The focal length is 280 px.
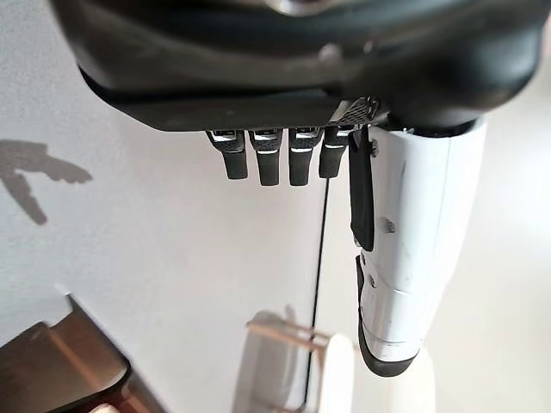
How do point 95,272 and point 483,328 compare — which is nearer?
point 95,272

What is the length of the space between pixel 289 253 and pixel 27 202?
967mm

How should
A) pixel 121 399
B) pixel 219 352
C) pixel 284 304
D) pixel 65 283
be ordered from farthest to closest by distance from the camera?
pixel 284 304 → pixel 219 352 → pixel 65 283 → pixel 121 399

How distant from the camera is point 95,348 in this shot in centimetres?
59.3

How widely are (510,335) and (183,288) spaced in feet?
3.87

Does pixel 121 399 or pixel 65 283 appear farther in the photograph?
pixel 65 283

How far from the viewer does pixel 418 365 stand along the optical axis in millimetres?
946

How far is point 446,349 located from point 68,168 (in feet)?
4.58

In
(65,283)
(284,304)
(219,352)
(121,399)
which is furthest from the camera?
(284,304)

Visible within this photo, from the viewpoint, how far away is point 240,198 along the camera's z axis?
3.296ft

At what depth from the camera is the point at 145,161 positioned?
0.70 m

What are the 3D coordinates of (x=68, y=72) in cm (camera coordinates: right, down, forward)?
(-42.7, -25.4, 55.4)

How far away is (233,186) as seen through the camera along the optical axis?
0.98 meters

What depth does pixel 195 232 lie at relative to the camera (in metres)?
0.83

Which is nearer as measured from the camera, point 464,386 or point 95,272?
point 95,272

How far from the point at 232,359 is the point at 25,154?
82.7 cm

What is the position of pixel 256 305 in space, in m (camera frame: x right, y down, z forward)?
(-0.103, 0.409, 1.085)

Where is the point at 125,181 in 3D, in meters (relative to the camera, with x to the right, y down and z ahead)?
(-0.369, -0.046, 0.654)

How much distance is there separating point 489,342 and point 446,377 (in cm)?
21.5

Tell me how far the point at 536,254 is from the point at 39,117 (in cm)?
152.7

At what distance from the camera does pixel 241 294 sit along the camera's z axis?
1.00m

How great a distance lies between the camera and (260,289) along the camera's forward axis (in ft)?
3.62

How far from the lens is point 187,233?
0.80 m
